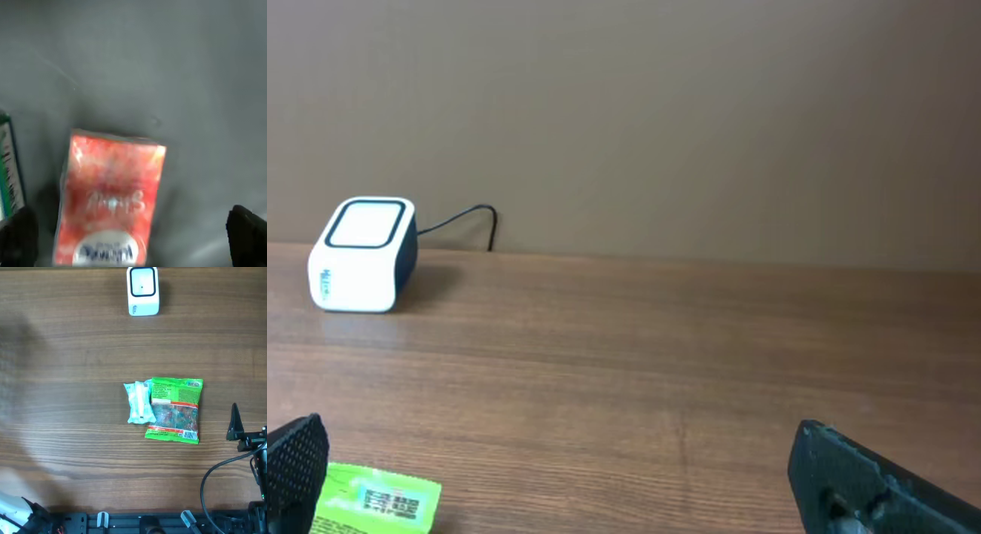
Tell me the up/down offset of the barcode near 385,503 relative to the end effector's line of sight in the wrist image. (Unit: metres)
You need 0.160 metres down.
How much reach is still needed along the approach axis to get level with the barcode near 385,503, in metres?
Around 0.115 metres forward.
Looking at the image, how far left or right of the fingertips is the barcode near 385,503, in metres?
0.097 metres left, approximately.
